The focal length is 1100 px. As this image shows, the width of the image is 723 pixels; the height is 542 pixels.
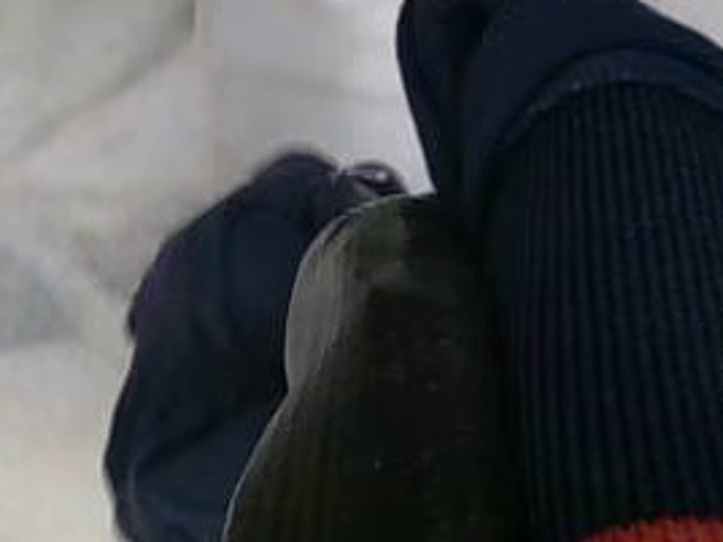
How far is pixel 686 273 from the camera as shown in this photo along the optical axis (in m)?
0.06

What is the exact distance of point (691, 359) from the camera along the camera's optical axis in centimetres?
6.1

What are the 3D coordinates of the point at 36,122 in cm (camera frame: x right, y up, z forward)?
(-20.6, 9.5, 70.4)

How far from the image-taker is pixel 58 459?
0.69m

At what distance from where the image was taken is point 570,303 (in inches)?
2.56

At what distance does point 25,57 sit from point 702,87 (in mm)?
688

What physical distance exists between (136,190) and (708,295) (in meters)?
0.66

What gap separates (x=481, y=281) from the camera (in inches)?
2.84

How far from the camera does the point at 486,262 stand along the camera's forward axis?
0.07 meters

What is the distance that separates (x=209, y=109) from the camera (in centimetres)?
69.8

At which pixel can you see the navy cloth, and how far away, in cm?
(667, 308), 6.3 cm

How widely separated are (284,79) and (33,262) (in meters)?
0.20

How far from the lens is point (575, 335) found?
0.06 m

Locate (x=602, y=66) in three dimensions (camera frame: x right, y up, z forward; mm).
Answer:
(17, 14, 74)

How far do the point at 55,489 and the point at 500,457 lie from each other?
26.07 inches
